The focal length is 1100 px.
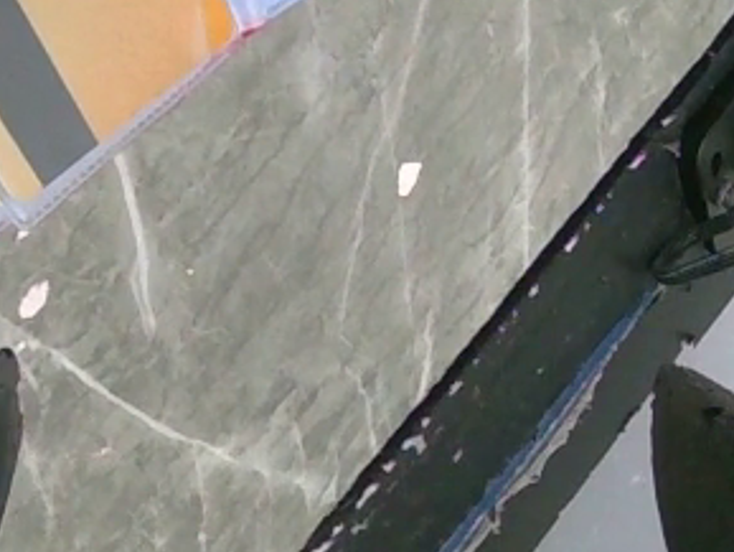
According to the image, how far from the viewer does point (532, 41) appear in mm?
301

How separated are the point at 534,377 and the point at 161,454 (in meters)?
0.154

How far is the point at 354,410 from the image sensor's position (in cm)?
31.3

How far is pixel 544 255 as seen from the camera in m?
0.358

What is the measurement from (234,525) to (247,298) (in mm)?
69

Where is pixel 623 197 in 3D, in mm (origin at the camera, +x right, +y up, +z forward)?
(87, 27, 371)

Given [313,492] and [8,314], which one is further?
[313,492]

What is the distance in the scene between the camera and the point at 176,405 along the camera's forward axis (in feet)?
0.855

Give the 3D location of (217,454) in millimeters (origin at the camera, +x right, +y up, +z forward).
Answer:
(-38, -45, 279)

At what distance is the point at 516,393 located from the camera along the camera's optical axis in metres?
0.373

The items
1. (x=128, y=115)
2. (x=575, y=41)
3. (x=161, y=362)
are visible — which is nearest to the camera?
(x=128, y=115)

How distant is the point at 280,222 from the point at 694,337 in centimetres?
24.7

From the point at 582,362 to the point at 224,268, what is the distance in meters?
0.184

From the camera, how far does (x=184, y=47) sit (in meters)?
0.204

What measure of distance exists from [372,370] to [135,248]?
3.87 inches

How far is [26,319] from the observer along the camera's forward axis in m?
0.221

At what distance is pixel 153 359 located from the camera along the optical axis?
250 mm

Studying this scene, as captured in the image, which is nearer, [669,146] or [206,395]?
[206,395]

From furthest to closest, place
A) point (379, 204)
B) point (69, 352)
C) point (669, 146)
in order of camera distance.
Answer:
point (669, 146)
point (379, 204)
point (69, 352)

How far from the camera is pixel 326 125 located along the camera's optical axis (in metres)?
0.258

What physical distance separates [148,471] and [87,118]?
10.1 centimetres

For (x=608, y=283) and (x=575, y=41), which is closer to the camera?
(x=575, y=41)

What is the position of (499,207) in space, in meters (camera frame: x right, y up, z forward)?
(0.039, 0.020, 0.322)
